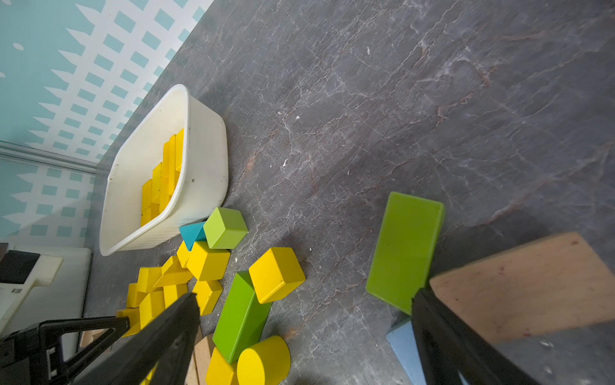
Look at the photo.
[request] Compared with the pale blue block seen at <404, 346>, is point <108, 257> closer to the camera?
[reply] nope
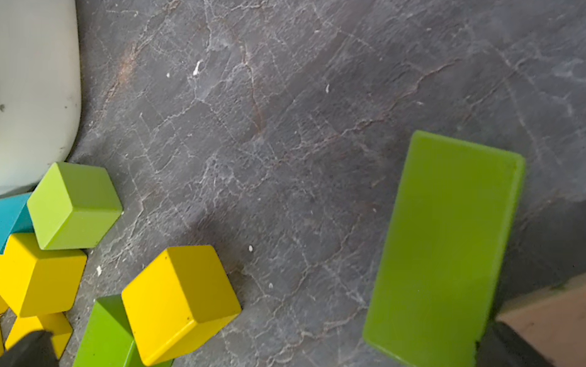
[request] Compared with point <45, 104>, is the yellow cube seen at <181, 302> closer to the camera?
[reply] yep
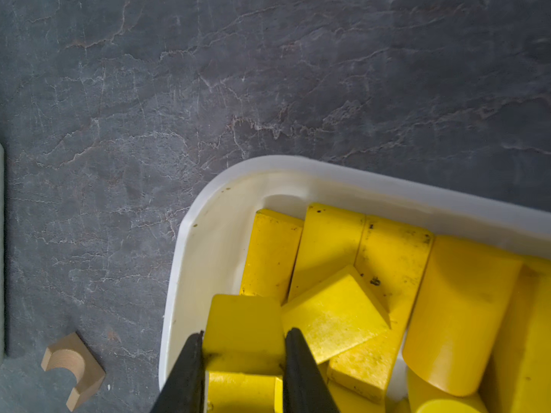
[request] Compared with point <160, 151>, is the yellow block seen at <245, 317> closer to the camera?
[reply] yep
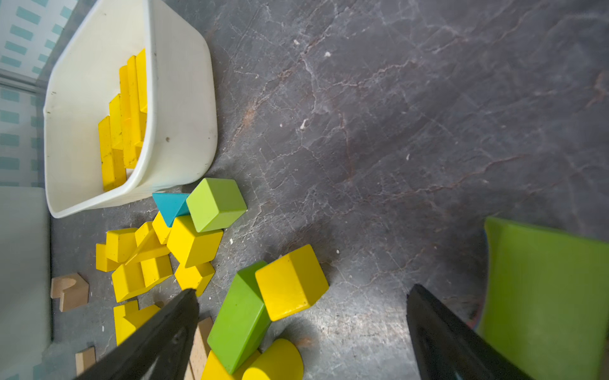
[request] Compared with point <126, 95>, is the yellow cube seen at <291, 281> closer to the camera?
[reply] yep
